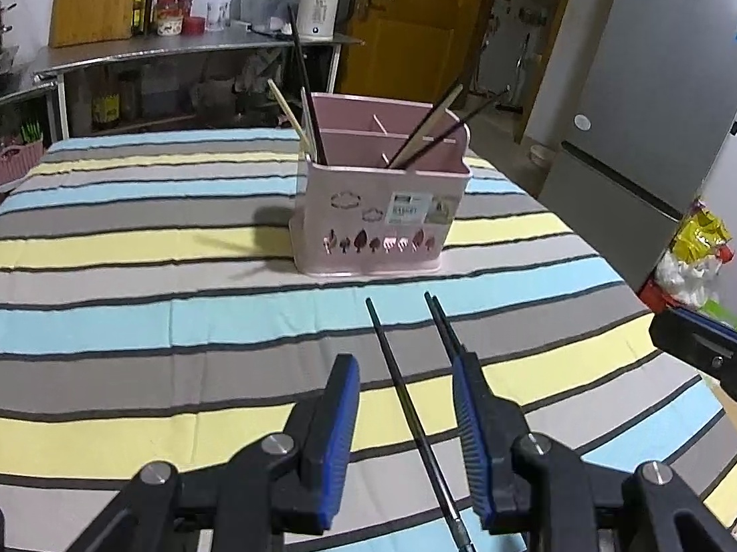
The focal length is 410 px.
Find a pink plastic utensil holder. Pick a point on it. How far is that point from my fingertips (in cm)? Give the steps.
Where the fingertips would meet: pixel (402, 366), depth ≈ 13.1 cm
Pink plastic utensil holder: pixel (362, 218), depth ≈ 35.1 cm
Ahead = object depth - fingertip depth = 35.1 - 13.1 = 22.0 cm
Right of the fingertips ≈ -3.5 cm
Down from the fingertips ≈ -7.0 cm
Distance = √(ahead² + right² + down²) = √(22.0² + (-3.5)² + (-7.0)²) = 23.4 cm
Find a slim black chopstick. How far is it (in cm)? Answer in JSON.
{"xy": [467, 549], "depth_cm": 20.4}
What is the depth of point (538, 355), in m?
0.350
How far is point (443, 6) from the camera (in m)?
1.745
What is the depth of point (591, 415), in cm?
30.4
